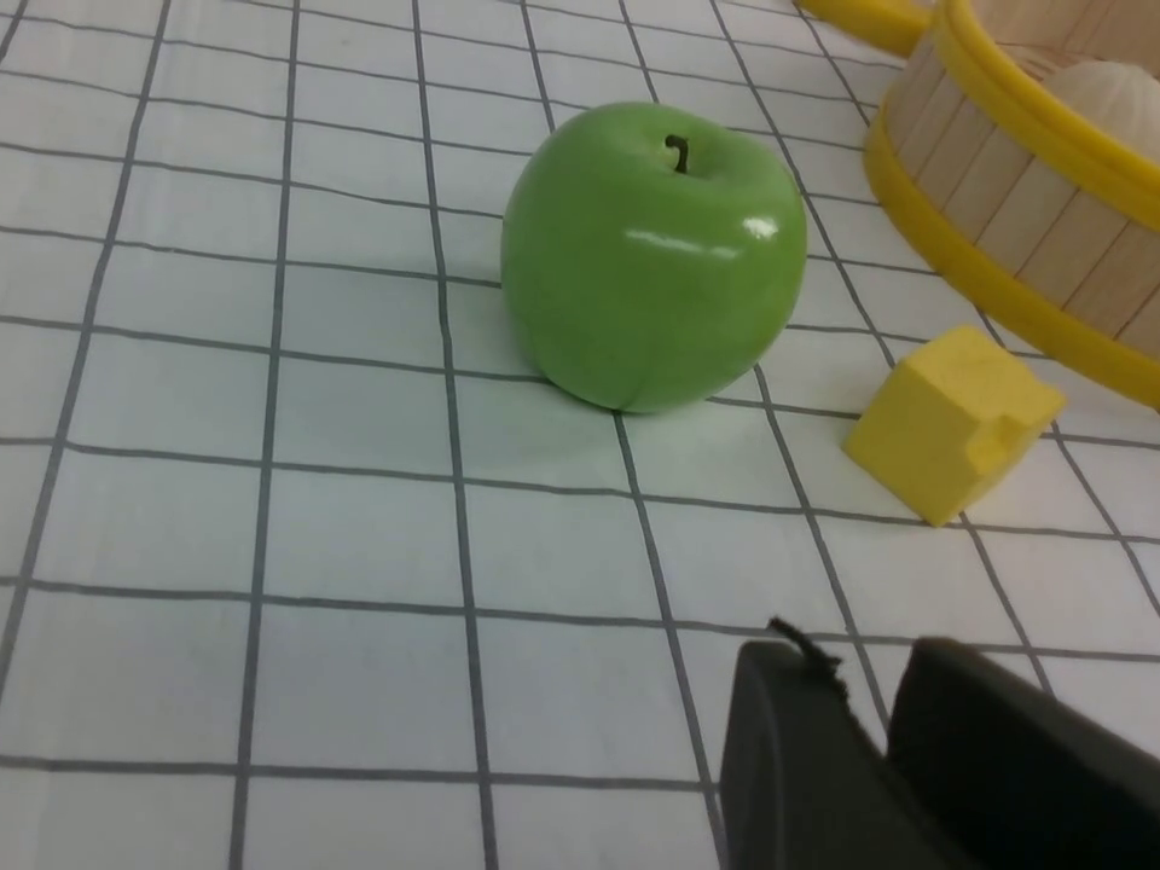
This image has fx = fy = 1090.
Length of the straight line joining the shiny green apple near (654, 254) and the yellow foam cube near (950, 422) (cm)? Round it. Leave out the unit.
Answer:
9
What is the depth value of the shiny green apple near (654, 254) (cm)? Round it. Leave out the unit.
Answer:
25
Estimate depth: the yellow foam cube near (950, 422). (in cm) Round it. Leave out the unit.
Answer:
28
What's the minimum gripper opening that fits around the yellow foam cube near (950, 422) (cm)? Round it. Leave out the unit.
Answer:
4
